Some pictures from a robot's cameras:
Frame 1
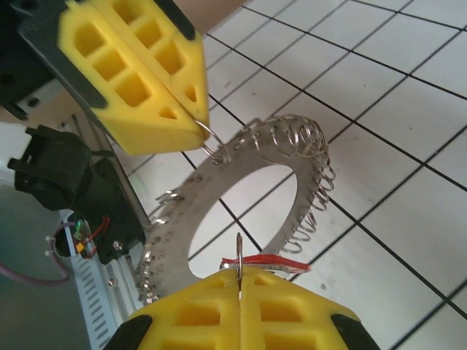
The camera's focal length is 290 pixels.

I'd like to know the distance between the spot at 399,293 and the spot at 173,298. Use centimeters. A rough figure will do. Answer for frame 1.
27
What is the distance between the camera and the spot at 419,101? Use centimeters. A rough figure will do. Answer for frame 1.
36
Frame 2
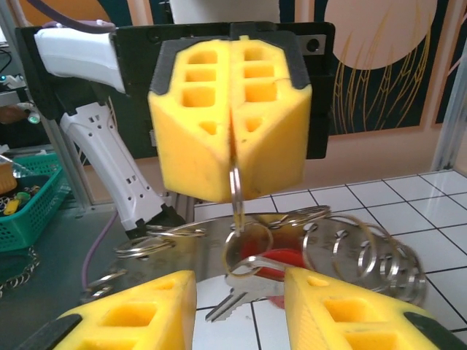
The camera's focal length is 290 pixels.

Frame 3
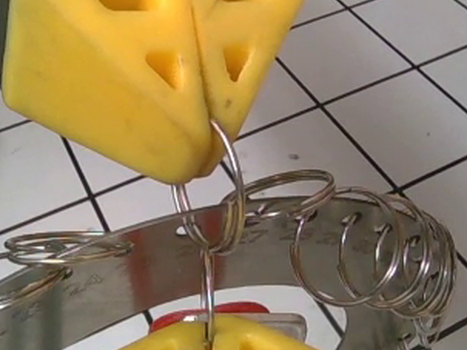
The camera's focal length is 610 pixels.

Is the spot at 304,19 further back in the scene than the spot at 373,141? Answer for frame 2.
No
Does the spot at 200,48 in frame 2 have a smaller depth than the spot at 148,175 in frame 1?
Yes
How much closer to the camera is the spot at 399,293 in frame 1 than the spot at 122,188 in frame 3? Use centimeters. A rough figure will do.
18
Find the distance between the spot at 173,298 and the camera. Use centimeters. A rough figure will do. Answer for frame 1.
7
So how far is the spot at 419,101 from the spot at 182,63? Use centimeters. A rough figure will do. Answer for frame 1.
35
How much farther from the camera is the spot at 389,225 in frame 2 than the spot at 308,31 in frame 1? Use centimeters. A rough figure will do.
10
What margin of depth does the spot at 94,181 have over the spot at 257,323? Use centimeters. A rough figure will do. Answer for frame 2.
31
